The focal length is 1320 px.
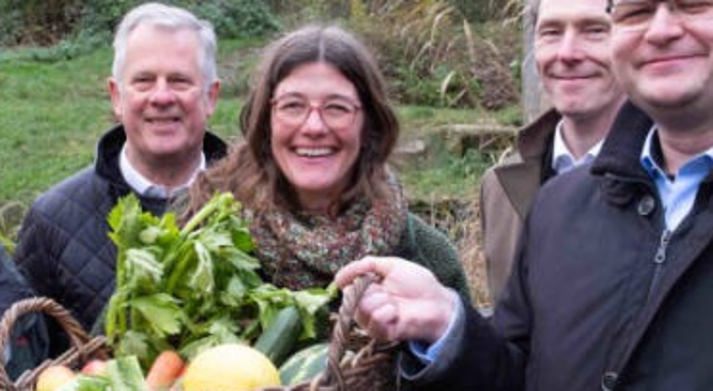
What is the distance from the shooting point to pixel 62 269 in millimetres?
3294

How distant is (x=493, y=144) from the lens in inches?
462

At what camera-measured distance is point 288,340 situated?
2370 mm

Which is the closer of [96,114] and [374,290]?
[374,290]

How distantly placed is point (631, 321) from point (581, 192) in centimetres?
33

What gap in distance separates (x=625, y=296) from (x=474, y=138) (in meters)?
10.2

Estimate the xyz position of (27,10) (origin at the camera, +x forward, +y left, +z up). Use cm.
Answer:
(2366, 593, 336)

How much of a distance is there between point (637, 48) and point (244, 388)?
868 millimetres

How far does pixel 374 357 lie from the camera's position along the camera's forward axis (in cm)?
225

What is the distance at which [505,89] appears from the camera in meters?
14.0

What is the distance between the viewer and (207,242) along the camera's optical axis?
7.98 ft

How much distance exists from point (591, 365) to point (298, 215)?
2.51ft

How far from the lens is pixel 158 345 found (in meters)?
2.40

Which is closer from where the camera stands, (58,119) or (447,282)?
(447,282)

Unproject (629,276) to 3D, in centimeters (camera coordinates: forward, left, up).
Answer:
(228, -45, -14)

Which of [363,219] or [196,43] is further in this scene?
[196,43]

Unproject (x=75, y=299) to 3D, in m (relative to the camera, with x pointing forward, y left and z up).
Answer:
(3.25, 0.70, -0.26)

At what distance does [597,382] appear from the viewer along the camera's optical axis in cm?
225

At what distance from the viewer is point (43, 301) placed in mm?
2424

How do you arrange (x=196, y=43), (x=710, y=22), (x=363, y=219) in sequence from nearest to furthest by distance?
(x=710, y=22), (x=363, y=219), (x=196, y=43)

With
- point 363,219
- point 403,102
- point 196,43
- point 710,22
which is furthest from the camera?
point 403,102

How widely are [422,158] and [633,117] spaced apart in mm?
10022

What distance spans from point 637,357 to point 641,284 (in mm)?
128
